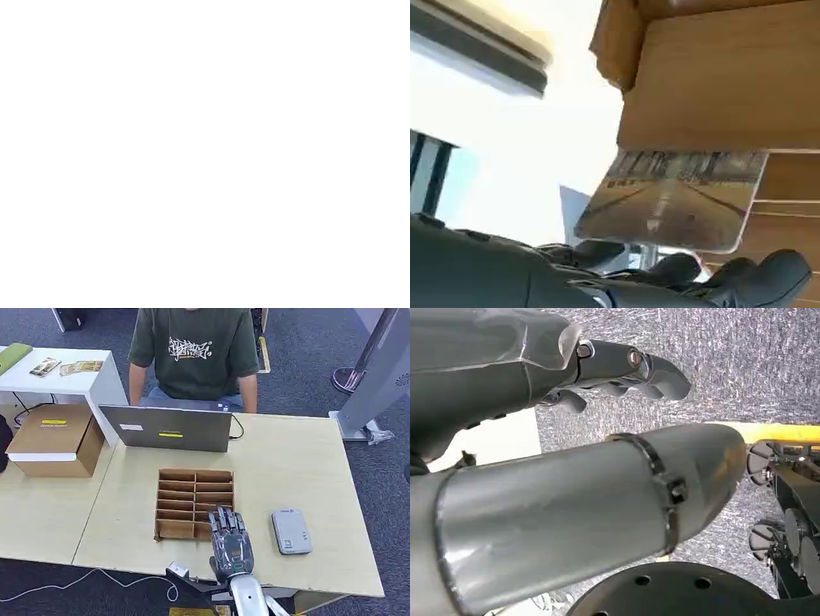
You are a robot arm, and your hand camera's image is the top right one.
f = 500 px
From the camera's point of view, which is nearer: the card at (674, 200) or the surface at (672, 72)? Looks like the card at (674, 200).
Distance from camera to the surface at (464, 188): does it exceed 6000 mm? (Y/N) N
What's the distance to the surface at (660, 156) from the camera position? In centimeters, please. It's 17.3 cm away.
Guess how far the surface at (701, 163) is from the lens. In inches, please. Roughly 6.4 in.
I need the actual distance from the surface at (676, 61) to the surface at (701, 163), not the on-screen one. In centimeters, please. About 4.2 cm apart.
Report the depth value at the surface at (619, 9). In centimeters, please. Looks like 18.8 cm.
